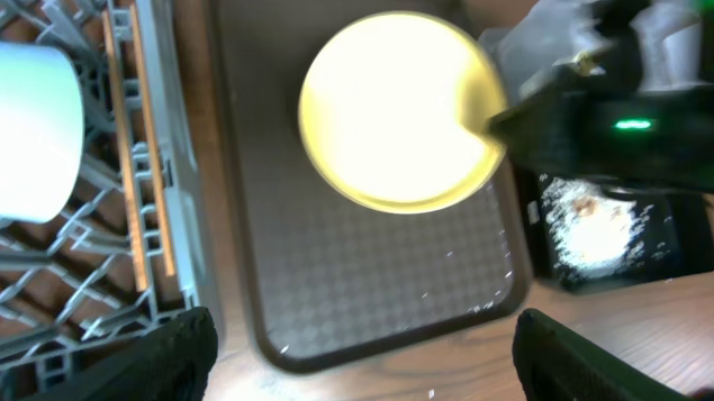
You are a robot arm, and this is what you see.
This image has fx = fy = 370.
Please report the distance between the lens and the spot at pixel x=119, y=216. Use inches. 11.8 in.
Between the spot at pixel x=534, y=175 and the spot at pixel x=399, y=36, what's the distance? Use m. 0.213 m.
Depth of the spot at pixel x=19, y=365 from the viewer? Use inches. 10.3 in.
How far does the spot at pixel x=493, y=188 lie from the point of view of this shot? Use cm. 41.9 cm.
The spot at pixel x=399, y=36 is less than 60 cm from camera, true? Yes.
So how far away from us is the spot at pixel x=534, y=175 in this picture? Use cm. 40.3 cm.
